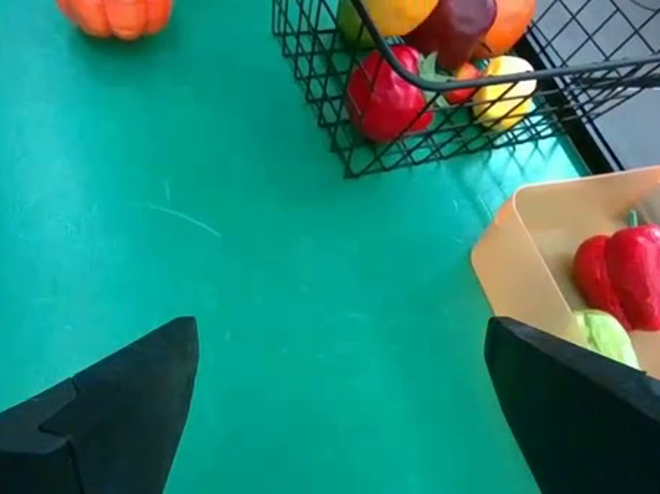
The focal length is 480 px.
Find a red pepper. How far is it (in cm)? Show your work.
Location: (632, 265)
Opposite edges: (635, 227), (635, 328)
Apparent span = 328 - 227 = 101 px
Physical span ≈ 6.9 cm
Distance = focal length × physical span / apparent span = 480 × 6.9 / 101 = 32.8 cm
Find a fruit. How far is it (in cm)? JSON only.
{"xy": [506, 24], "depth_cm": 40.8}
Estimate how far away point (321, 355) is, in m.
0.290
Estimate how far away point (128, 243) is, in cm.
29.2
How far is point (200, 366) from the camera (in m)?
0.269
